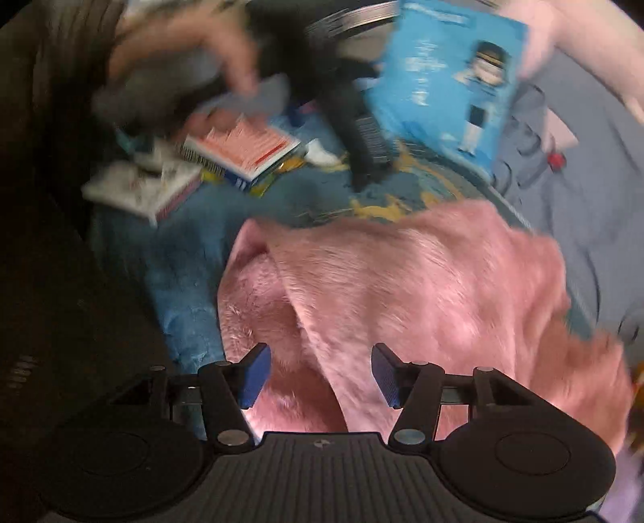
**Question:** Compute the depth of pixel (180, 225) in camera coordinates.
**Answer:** 25.1 cm

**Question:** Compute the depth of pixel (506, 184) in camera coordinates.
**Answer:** 56.4 cm

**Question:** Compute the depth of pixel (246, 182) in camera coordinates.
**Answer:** 29.5 cm

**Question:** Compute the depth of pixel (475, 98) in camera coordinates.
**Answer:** 45.7 cm

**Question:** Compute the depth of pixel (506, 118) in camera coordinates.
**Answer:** 46.7 cm

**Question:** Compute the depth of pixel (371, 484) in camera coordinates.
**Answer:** 4.4 cm

